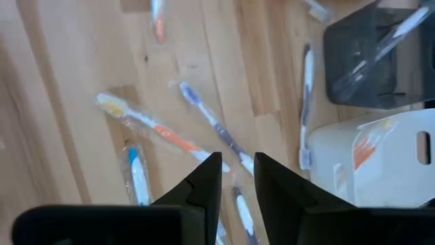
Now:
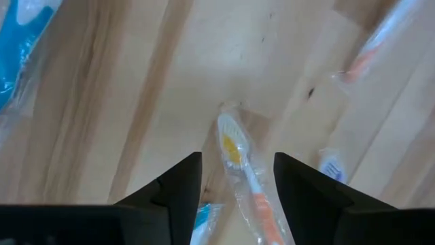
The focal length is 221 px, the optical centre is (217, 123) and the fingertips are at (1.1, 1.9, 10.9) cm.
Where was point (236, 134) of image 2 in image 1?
[114, 101]
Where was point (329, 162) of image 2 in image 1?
[185, 87]
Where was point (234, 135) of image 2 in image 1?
[112, 102]
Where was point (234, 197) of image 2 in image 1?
[144, 137]
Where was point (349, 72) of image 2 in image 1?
[157, 36]
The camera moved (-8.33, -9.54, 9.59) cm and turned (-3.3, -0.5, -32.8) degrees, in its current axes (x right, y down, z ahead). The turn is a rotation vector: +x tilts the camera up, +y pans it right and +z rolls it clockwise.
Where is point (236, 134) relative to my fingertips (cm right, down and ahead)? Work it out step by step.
Match in image 1: (114, 101)
Lens distortion: small
Corrected for the turn = (114, 101) rotated by (3.3, 0.5, 32.8) degrees = (147, 36)
Shift in y = 36 − 134 = -98 px
Pixels from centre = 36 − 123 = -87 px
Depth = (focal length × move down − pixels from centre × move ahead) ÷ shift = (221 × (-9.54) − (-87) × 9.59) ÷ (-98) = (-2108.34 − (-834.33)) ÷ (-98) = -1274.01 ÷ (-98) = 13.0 cm
Right of the camera = (x − centre x) × depth ÷ focal length = (236 − 217) × 13.0 ÷ 221 = 1.1 cm
Down from the camera = (y − centre y) × depth ÷ focal length = (134 − 123) × 13.0 ÷ 221 = 0.6 cm
From the fingertips = (right, down, depth) − fingertips = (1.1, 0.6, 13.0) − (1.1, 1.9, 10.9) = (0.0, -1.3, 2.1) cm
Between the fingers? no
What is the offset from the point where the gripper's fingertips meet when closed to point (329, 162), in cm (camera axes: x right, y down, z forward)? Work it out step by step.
Match in image 1: (185, 87)
Lens distortion: small
Corrected for the turn = (185, 87) rotated by (3.3, 0.5, 32.8) degrees = (215, 63)
Shift in x = 215 − 329 = -114 px
Pixels from centre = 215 − 217 = -2 px
Depth = (focal length × move right − pixels from centre × move ahead) ÷ shift = (221 × (-8.33) − (-2) × 9.59) ÷ (-114) = (-1840.93 − (-19.18)) ÷ (-114) = -1821.75 ÷ (-114) = 16.0 cm
Right of the camera = (x − centre x) × depth ÷ focal length = (329 − 217) × 16.0 ÷ 221 = 8.1 cm
Down from the camera = (y − centre y) × depth ÷ focal length = (162 − 123) × 16.0 ÷ 221 = 2.8 cm
From the fingertips = (right, down, depth) − fingertips = (8.1, 2.8, 16.0) − (1.1, 1.9, 10.9) = (7.0, 0.9, 5.1) cm
Between the fingers? no
